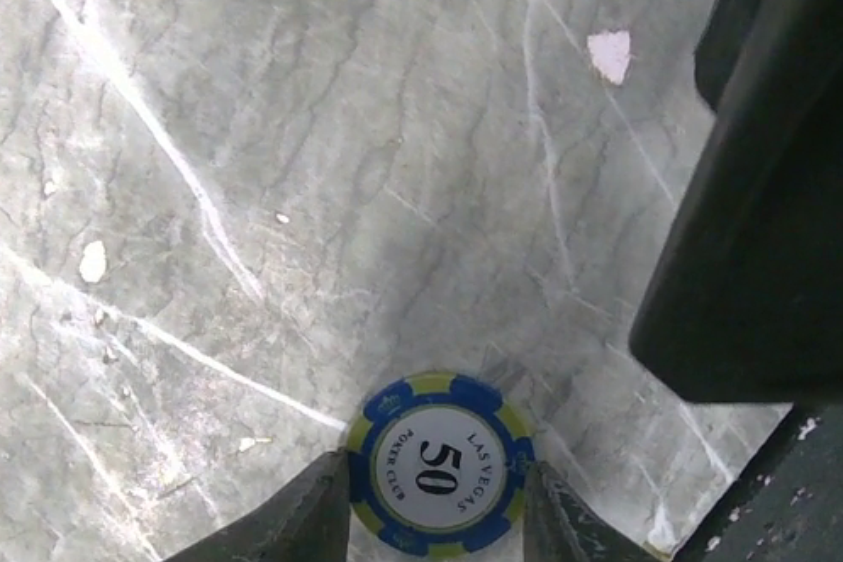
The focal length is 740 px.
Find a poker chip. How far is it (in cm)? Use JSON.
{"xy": [441, 445], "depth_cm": 14.9}
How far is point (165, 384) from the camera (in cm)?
14.8
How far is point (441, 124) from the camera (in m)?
0.138
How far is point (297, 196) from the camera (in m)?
0.140
